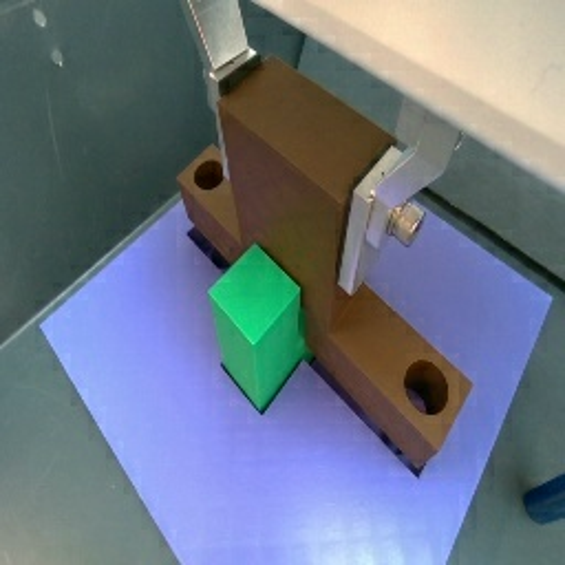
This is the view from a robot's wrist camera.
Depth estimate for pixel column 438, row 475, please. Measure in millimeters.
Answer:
Looks like 171 mm.
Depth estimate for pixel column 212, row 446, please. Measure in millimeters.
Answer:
Looks like 178 mm.
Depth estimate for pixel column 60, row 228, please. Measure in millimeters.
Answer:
Looks like 271 mm.
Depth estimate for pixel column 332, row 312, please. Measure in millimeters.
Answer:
Looks like 149 mm.
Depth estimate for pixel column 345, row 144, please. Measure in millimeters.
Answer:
Looks like 117 mm.
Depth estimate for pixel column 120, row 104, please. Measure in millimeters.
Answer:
Looks like 279 mm.
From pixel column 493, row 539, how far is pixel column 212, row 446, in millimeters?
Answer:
Around 174 mm, point to point.
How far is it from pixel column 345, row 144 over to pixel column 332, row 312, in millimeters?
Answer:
Best guess: 55 mm.
